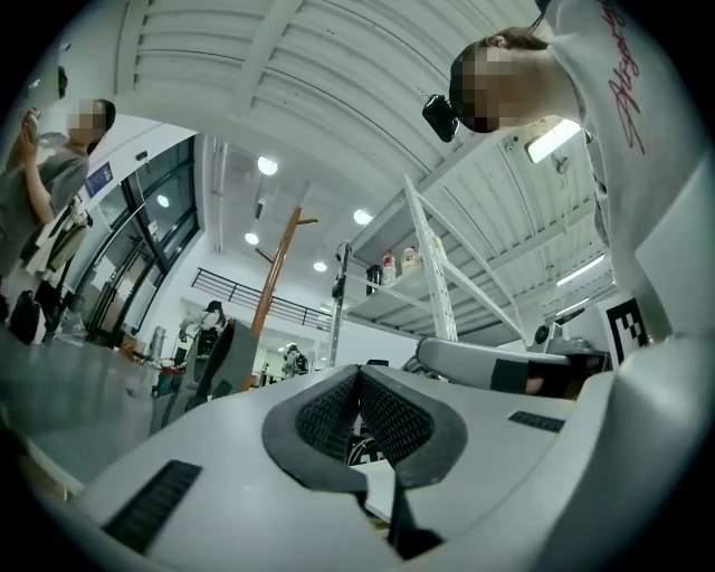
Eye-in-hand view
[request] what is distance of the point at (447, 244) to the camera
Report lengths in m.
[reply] 1.01 meters
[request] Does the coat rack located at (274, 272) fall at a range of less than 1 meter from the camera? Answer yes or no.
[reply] yes
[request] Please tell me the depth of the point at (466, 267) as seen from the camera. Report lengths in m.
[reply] 1.20 meters
